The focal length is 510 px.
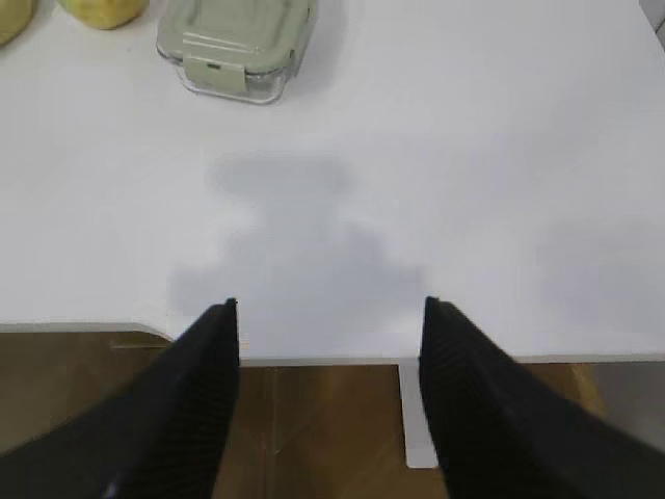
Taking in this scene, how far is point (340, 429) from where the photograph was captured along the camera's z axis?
1.086m

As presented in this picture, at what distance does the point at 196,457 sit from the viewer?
0.088 m

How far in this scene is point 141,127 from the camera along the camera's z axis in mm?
401

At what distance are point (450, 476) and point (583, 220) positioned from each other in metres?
0.323

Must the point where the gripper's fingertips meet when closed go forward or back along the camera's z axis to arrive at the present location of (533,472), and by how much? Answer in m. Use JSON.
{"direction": "back", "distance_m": 0.059}

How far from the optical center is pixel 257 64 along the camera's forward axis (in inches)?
14.32

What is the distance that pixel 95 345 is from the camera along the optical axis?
1.135 m

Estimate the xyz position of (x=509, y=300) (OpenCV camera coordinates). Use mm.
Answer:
(117, 47, 342)

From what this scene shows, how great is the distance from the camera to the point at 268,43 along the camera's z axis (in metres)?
0.371

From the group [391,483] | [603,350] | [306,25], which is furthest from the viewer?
[391,483]

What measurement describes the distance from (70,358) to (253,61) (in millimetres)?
997

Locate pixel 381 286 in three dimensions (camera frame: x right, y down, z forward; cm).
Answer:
(3.2, 3.8, 34.3)

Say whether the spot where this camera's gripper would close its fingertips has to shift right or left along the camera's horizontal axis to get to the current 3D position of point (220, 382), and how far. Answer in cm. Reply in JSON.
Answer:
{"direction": "left", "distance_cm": 2.2}

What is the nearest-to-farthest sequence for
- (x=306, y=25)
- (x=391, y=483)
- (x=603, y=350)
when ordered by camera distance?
(x=603, y=350) < (x=306, y=25) < (x=391, y=483)

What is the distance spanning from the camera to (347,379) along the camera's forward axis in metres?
1.138

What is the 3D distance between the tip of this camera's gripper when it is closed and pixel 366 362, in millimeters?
215

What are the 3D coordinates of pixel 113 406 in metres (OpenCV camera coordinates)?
(-0.033, 0.026, 0.077)

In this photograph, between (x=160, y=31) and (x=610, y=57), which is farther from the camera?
(x=610, y=57)

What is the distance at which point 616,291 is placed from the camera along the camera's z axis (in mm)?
350

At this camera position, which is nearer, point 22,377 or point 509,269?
point 509,269

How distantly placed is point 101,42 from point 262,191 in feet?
0.695

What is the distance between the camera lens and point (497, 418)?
75 mm

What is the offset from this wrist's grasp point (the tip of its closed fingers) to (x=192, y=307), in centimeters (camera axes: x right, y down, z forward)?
(-9.1, 2.4, 20.9)

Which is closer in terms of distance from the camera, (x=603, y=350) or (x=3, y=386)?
(x=603, y=350)

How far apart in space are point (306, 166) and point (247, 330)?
134 mm

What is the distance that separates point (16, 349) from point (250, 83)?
3.411 ft

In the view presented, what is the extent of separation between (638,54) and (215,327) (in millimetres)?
513
